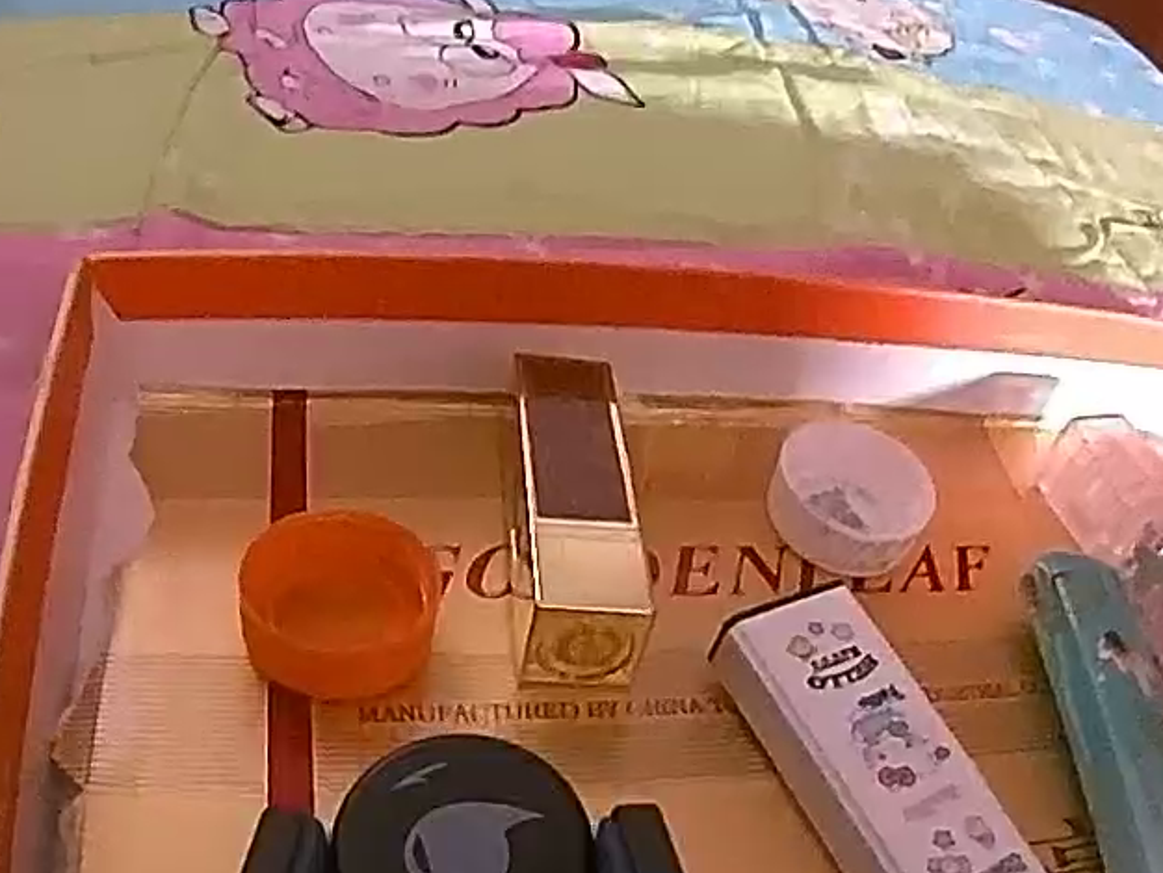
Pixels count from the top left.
Right or left: which direction should I push the white cap seen at (851, 493) to close its gap with the photo's centre line? left
If this photo were mirrored left-to-right, would the orange cap seen at (340, 602) then appear to the left of the white cap seen at (851, 493)? no
